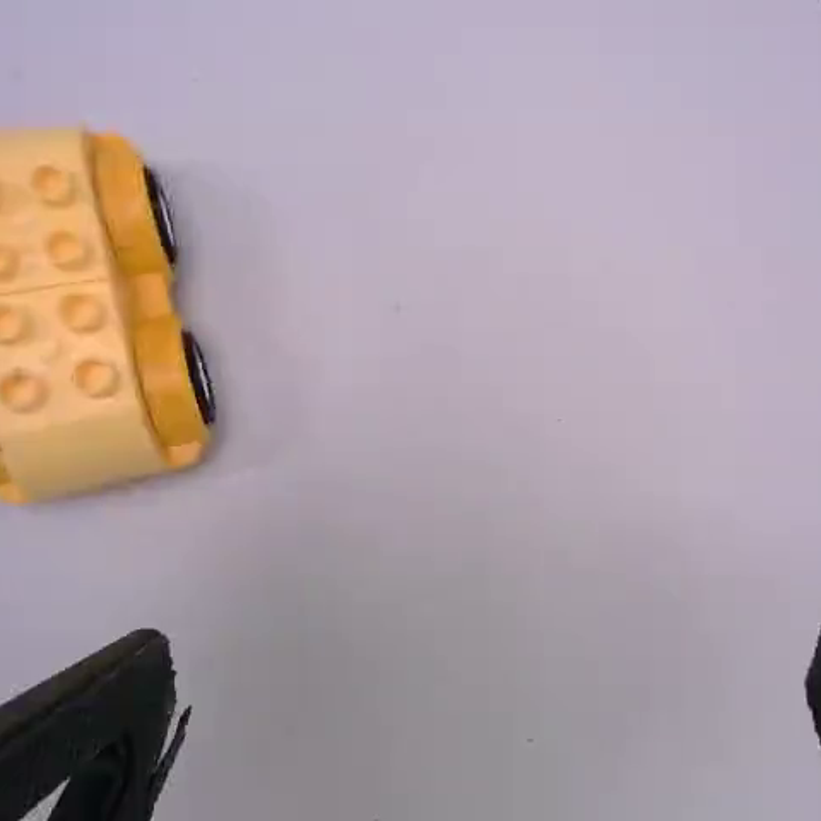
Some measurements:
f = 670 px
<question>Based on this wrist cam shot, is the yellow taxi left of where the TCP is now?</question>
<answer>yes</answer>
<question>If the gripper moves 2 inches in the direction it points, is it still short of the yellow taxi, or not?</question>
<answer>yes</answer>
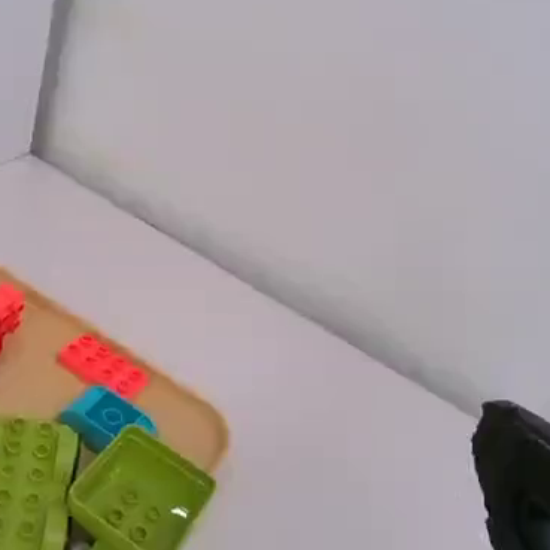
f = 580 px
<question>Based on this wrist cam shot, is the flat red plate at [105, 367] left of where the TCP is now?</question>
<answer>yes</answer>
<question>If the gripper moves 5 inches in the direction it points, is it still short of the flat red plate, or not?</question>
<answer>yes</answer>
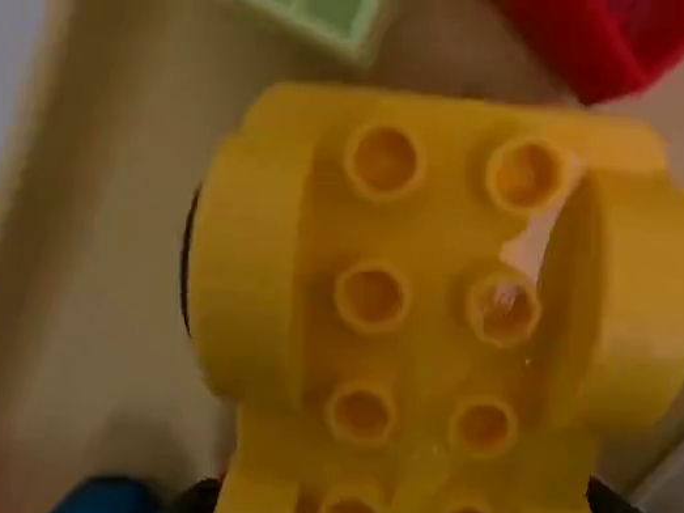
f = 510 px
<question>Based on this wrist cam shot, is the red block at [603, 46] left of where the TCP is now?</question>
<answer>no</answer>
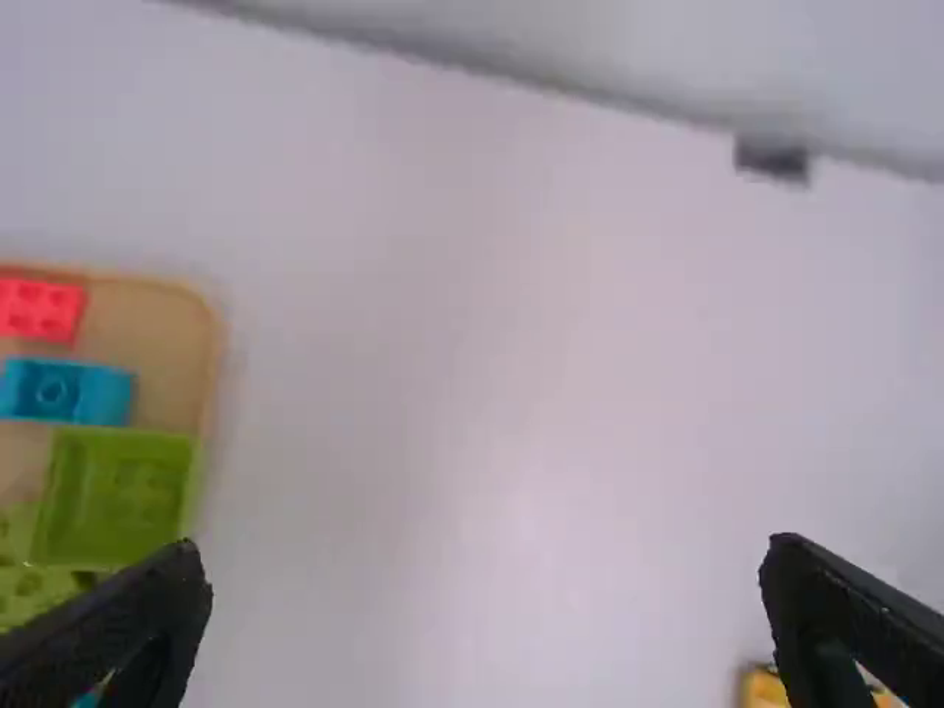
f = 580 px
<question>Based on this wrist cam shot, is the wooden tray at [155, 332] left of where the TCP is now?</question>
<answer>yes</answer>
